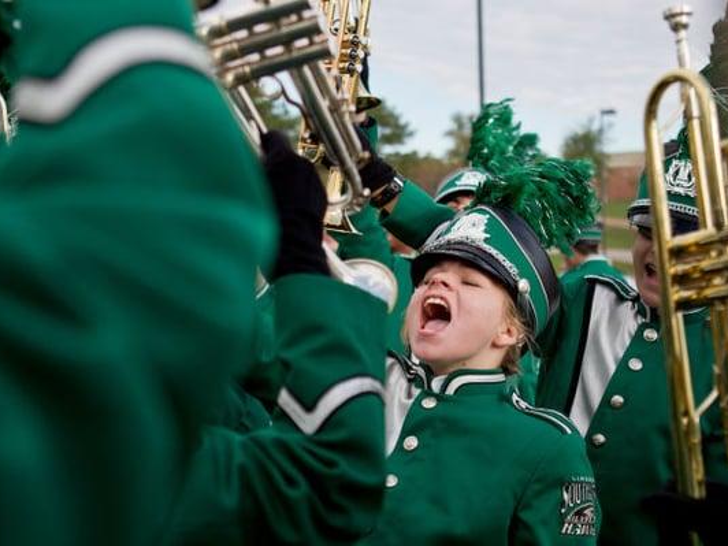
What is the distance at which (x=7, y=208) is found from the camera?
65cm

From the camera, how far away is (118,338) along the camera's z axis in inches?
25.3

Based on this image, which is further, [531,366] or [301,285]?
[531,366]

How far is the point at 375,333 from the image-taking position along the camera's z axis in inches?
51.6

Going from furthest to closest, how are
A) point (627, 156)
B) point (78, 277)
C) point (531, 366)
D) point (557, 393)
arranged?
point (627, 156) > point (531, 366) > point (557, 393) > point (78, 277)

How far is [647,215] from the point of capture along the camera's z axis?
300 cm

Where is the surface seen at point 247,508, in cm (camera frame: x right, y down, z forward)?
(-17, 34, 138)

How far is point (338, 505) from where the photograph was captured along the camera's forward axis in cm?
133

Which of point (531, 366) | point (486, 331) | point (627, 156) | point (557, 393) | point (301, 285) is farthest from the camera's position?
point (627, 156)

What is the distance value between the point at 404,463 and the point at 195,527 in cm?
112

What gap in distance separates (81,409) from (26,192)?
6.1 inches

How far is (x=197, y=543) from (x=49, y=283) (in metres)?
0.86

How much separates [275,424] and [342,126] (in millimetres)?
490

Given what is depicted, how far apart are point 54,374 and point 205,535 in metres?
0.81

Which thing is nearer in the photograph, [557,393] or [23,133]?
[23,133]

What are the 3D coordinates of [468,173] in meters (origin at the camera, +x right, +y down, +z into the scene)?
(0.57, -0.54, 5.11)

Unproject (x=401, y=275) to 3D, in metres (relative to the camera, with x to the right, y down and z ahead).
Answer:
(0.17, 0.01, 4.38)

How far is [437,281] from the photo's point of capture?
2.66 metres

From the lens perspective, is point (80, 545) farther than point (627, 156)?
No

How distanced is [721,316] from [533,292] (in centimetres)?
100

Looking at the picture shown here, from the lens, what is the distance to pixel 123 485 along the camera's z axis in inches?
26.3

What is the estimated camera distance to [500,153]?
3.53 meters

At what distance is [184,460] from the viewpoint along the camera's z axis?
0.74 m
